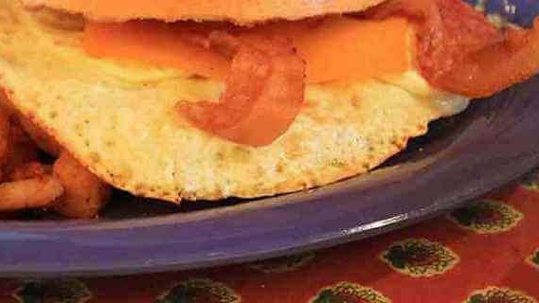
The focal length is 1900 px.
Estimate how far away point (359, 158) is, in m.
0.495
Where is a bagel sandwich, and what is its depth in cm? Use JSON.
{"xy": [227, 26], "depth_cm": 50.7}
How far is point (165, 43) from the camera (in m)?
0.513
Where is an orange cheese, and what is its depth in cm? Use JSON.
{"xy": [307, 36], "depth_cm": 51.3}
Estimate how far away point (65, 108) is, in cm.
50.3
